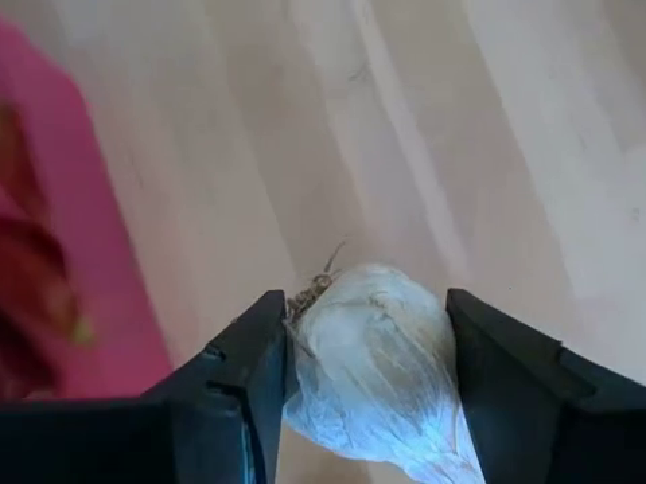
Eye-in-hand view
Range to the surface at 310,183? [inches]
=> 10.4
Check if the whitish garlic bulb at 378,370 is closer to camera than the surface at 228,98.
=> yes
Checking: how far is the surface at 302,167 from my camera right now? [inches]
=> 10.5
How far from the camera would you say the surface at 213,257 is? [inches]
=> 10.7
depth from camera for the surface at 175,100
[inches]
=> 11.0
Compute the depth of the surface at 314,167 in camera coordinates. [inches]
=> 10.4
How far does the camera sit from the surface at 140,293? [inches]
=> 10.9
